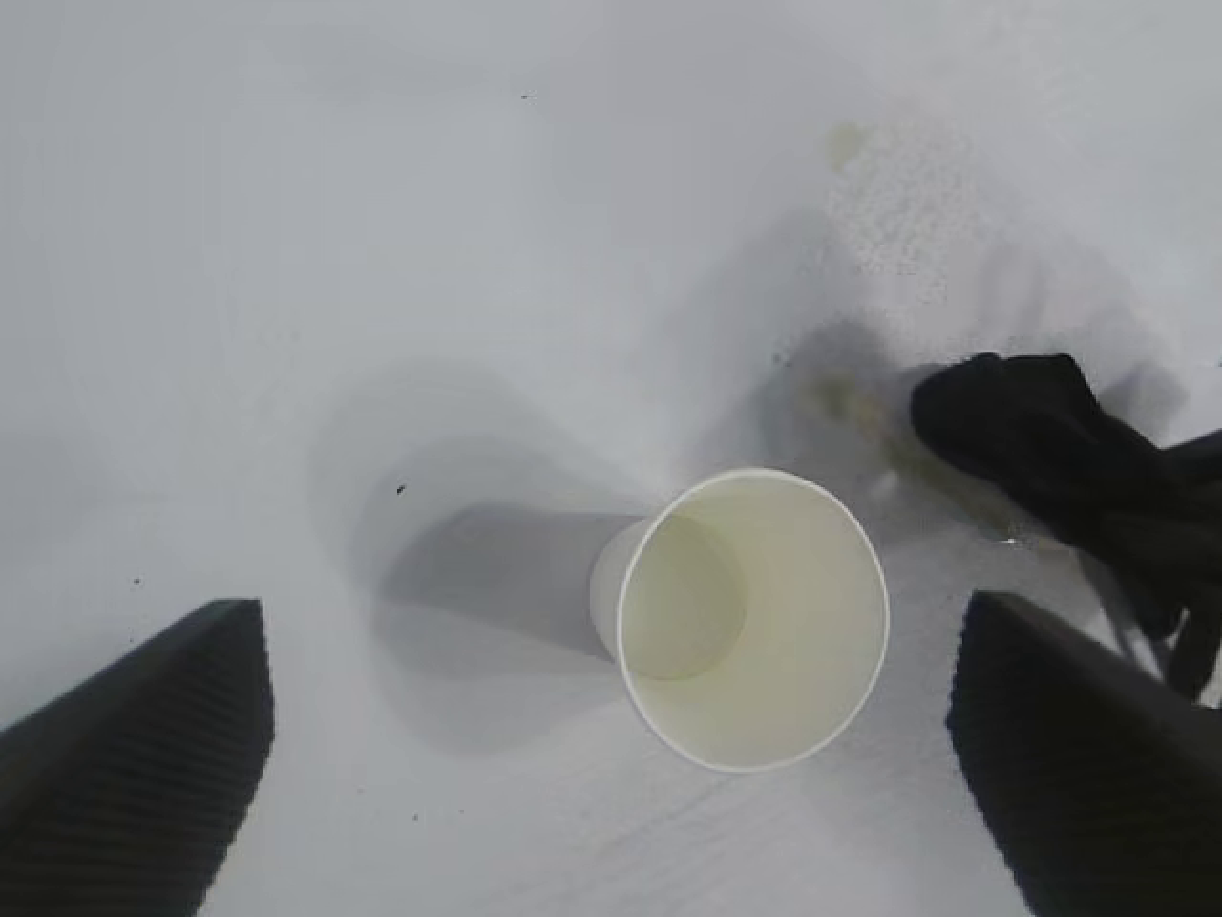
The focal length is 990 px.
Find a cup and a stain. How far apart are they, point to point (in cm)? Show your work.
Cup: at (739, 612), depth ≈ 31.4 cm
Stain: at (846, 138), depth ≈ 34.1 cm
Offset in the image plane ≈ 16.4 cm
Depth offset = 34.1 - 31.4 = 2.7 cm
Total distance = sqrt(offset in the image plane^2 + depth offset^2) = sqrt(16.4^2 + 2.7^2) = 16.6 cm
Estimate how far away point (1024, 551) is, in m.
0.342
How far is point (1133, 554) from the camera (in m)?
0.322
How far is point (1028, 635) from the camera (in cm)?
10.6
